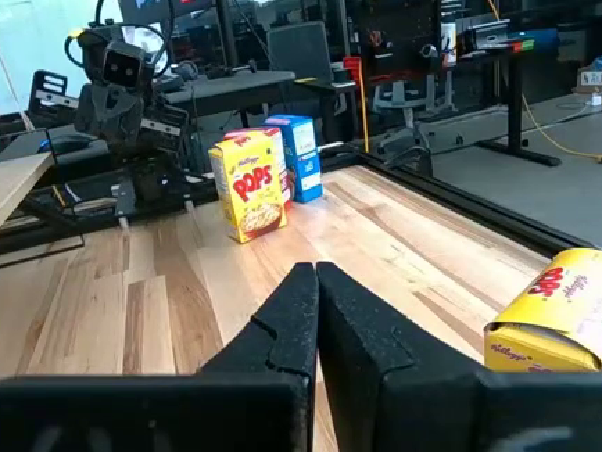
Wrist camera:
If the hand sits mid-frame, which side of it, left or right, has less room to spare because of the yellow carton @ (x=568, y=327)? -> right
Would shoving the yellow carton @ (x=568, y=327) rightward bring it closer to the middle of the picture? -> no
